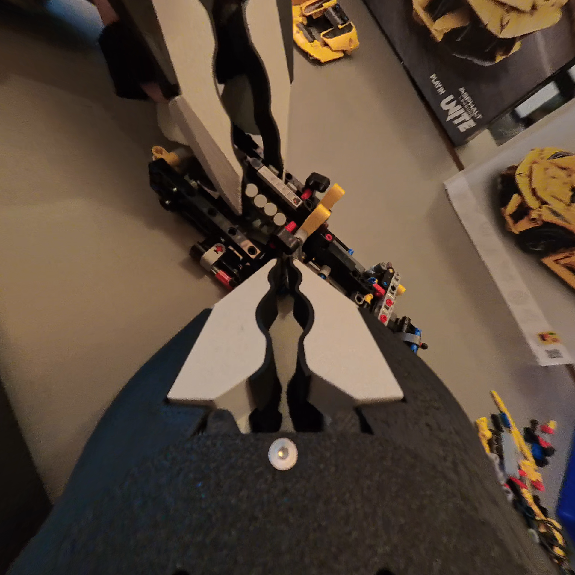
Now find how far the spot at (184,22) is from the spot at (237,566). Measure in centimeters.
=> 17.5 cm
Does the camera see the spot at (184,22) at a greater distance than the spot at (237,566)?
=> yes
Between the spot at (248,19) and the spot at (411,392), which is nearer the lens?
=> the spot at (411,392)
